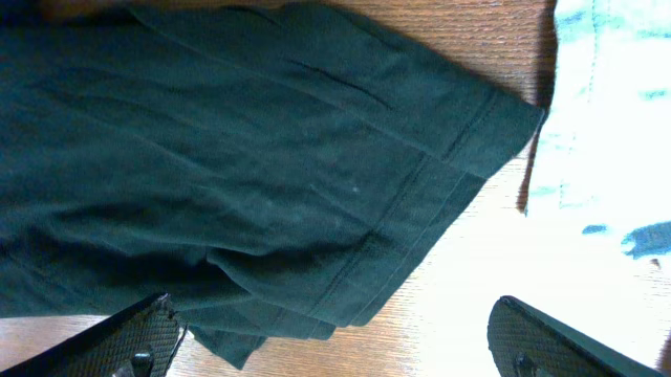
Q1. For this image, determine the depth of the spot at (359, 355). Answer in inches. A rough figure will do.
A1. 9 inches

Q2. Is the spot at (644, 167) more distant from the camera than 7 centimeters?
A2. yes

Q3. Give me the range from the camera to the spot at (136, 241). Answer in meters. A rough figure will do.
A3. 0.21 meters

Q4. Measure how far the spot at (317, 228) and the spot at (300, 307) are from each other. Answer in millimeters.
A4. 50 millimeters

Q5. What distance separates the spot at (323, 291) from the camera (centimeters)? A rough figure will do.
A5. 20 centimeters

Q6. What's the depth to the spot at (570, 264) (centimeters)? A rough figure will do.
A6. 18 centimeters

